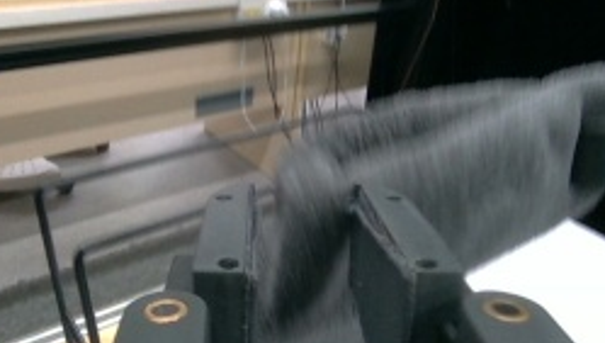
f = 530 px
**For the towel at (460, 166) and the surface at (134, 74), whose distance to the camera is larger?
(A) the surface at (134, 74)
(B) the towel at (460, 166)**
A

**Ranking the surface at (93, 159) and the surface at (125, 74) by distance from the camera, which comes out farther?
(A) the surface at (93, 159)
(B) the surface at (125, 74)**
A

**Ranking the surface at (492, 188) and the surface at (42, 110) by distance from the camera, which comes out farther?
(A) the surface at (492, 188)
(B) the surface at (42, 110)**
B

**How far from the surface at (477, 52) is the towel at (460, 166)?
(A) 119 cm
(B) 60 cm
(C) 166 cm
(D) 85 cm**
C

